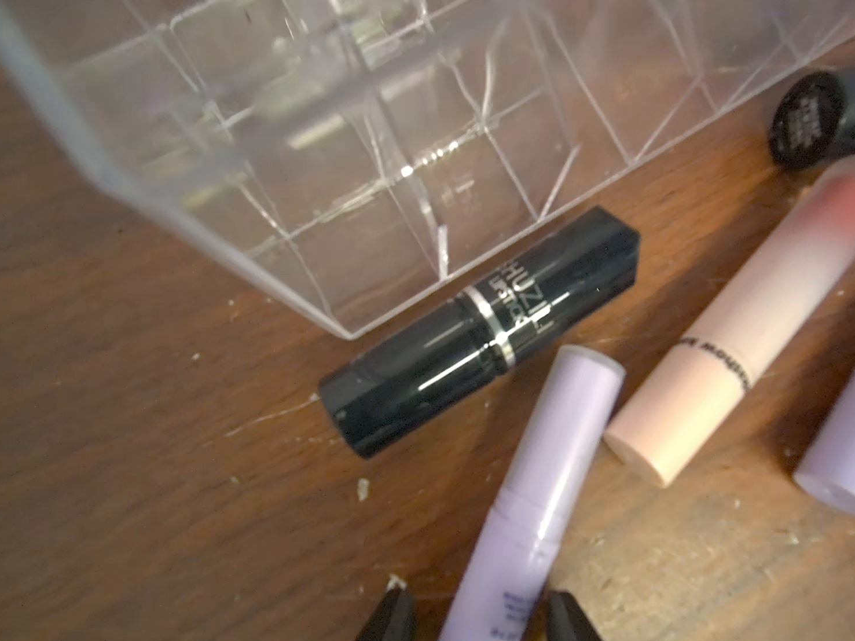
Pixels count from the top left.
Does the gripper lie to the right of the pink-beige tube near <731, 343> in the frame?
No.
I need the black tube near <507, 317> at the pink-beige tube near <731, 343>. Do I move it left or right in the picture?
Right.
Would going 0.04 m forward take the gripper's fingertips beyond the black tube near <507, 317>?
Yes.
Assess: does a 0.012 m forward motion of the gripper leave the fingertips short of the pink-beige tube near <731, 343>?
Yes.
